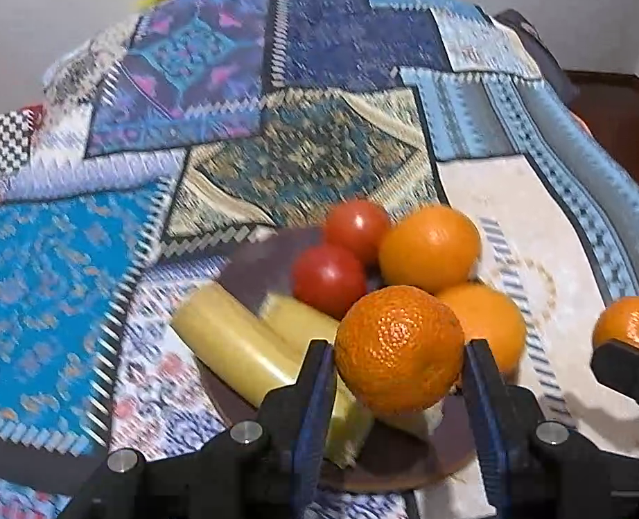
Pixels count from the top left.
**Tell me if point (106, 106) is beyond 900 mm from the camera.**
no

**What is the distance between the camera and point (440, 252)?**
around 243 mm

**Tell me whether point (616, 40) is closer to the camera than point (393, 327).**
no

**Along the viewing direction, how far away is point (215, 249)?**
around 307 mm

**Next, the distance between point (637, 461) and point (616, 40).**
around 2218 mm

